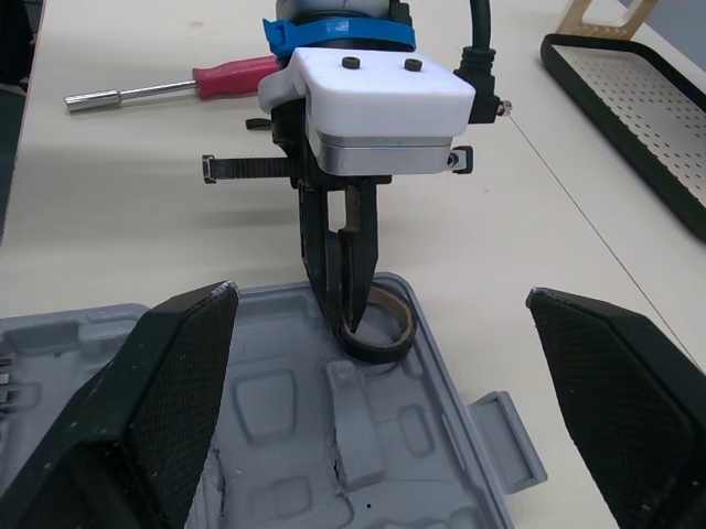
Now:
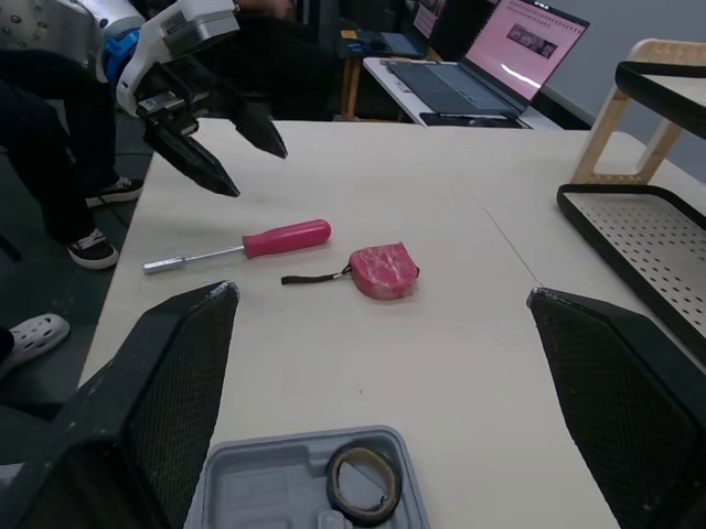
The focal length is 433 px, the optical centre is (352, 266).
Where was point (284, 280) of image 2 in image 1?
[249, 123]
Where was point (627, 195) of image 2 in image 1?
[608, 51]
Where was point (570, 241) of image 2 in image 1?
[553, 97]
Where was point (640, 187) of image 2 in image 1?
[622, 43]
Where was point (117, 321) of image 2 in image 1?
[41, 166]
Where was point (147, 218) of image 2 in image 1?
[57, 43]
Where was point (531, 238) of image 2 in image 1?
[514, 91]
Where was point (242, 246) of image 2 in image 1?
[192, 81]
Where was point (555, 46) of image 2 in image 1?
out of view
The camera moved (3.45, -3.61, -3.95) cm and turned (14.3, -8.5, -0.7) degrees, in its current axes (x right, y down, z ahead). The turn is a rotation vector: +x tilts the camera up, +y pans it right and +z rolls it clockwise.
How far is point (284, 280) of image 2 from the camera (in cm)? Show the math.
In image 1: (249, 123)
Lens distortion: small
Corrected for the turn = (249, 123) rotated by (-14.3, 8.5, 0.7) degrees = (320, 237)
Disparity in y = 237 - 280 = -43 px
Pixels from centre = 237 - 266 = -29 px
Depth = (focal length × move down - pixels from centre × move ahead) / disparity = (433 × (-3.61) - (-29) × (-3.95)) / (-43) = (-1563.13 - 114.55) / (-43) = -1677.68 / (-43) = 39.0 cm
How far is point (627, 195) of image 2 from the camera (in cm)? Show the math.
In image 1: (608, 51)
Lens distortion: small
Corrected for the turn = (608, 51) rotated by (-14.3, 8.5, 0.7) degrees = (677, 162)
Disparity in x = 677 - 627 = 50 px
Pixels from centre = 677 - 352 = 325 px
Depth = (focal length × move right - pixels from centre × move ahead) / disparity = (433 × 3.45 - 325 × (-3.95)) / 50 = (1493.85 - (-1283.75)) / 50 = 2777.6 / 50 = 55.6 cm
